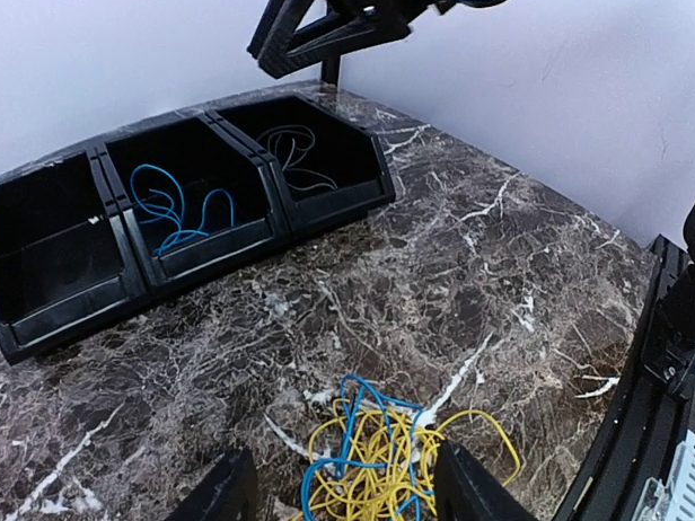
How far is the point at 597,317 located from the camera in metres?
0.32

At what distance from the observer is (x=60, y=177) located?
0.959 feet

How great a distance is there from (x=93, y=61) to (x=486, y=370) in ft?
2.14

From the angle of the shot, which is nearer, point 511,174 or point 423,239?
point 423,239

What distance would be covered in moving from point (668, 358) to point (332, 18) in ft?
1.30

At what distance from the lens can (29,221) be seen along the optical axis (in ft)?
0.95

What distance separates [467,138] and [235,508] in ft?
2.24

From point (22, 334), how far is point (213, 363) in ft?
0.46

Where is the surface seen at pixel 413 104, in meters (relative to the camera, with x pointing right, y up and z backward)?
(0.129, 0.302, -0.704)

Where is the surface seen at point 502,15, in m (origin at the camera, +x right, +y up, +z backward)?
(0.247, 0.386, -0.494)

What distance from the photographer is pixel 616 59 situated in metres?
0.40

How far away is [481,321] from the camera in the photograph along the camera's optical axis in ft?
0.99

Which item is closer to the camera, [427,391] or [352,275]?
[427,391]

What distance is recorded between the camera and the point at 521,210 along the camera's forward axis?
17.35 inches

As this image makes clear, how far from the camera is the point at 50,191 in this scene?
0.29 metres

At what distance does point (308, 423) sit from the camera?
0.737ft

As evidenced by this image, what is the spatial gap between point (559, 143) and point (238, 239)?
507mm

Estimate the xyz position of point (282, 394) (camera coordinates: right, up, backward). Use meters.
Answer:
(-0.042, -0.086, -0.238)

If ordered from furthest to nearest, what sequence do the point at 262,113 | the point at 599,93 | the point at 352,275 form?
1. the point at 599,93
2. the point at 262,113
3. the point at 352,275

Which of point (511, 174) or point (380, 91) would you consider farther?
point (380, 91)

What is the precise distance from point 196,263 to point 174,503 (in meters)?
0.17

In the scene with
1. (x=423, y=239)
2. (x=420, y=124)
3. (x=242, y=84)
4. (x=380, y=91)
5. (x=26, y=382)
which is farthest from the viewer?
(x=380, y=91)

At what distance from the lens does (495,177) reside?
496 mm
